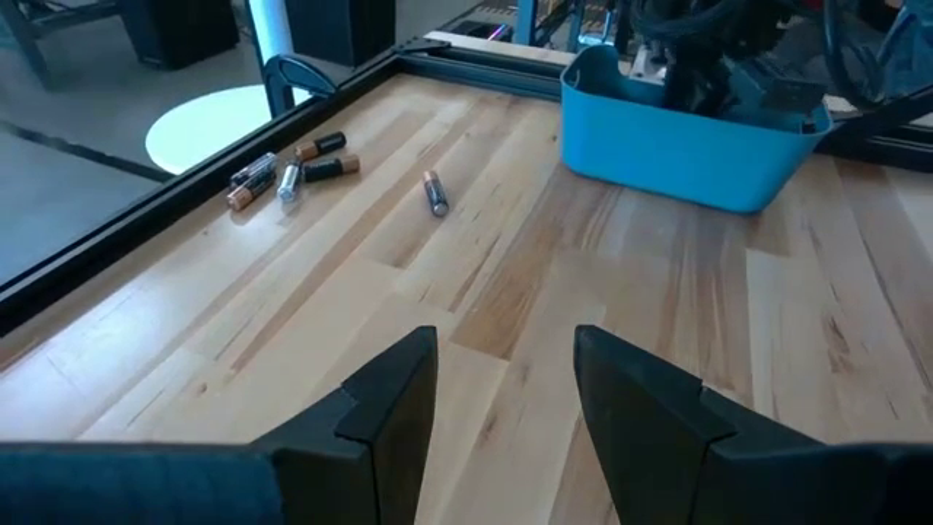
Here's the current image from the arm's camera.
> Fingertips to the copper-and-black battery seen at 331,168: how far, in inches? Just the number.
13
